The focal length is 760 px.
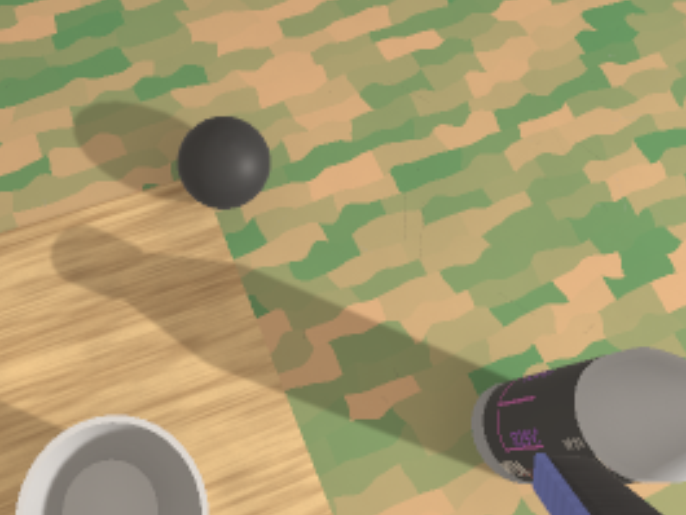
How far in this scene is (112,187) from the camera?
0.456 meters

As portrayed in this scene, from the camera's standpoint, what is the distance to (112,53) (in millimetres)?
482

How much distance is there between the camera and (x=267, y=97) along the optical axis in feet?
1.662

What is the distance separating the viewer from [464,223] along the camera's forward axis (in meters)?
0.522

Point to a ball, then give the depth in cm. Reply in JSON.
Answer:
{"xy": [223, 161], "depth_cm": 42.4}

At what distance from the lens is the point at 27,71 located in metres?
0.460

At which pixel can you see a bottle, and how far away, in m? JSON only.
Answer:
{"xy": [632, 415], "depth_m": 0.360}
